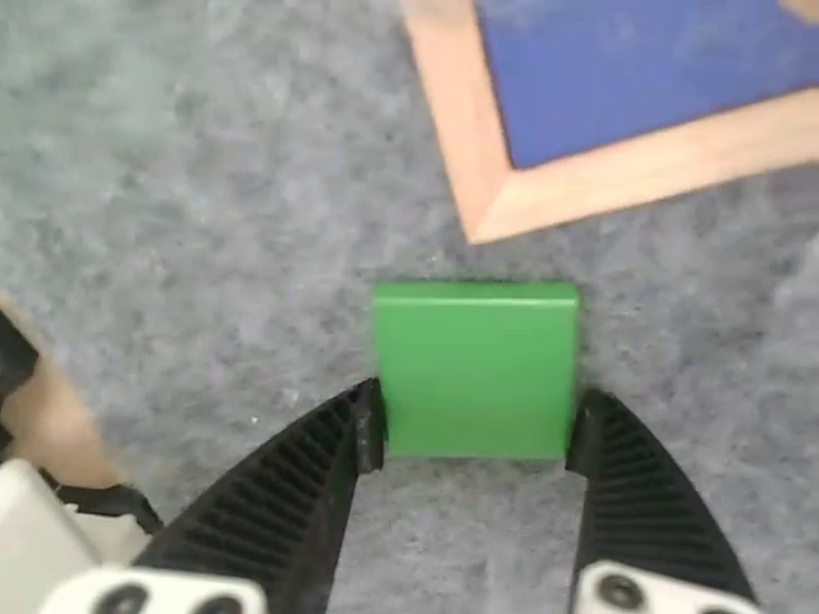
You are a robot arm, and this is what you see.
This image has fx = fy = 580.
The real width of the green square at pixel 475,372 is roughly 1.6 inches.
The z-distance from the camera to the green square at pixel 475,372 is 4.7 inches.
